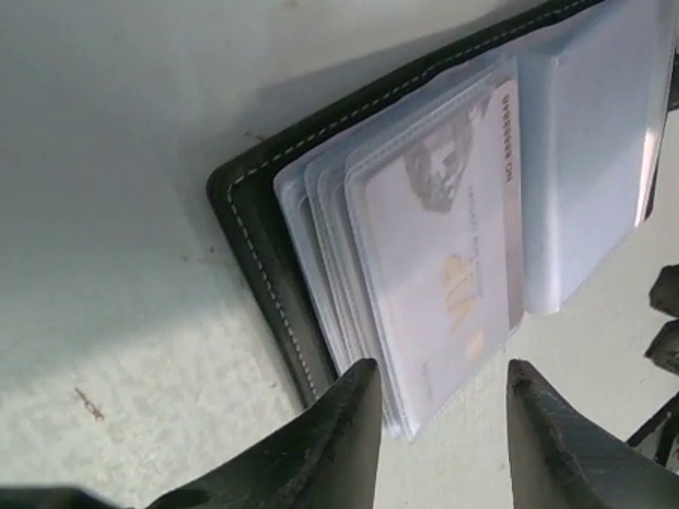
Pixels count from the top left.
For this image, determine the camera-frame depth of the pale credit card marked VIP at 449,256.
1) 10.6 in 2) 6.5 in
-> 2) 6.5 in
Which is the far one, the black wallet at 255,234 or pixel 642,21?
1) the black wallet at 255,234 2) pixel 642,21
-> 2) pixel 642,21
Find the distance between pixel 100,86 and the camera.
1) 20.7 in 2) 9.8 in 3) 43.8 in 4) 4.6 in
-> 4) 4.6 in
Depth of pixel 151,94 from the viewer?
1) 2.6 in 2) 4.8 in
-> 2) 4.8 in
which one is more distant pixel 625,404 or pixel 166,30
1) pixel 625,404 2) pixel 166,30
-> 1) pixel 625,404
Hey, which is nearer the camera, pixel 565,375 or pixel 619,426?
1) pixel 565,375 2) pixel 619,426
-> 1) pixel 565,375
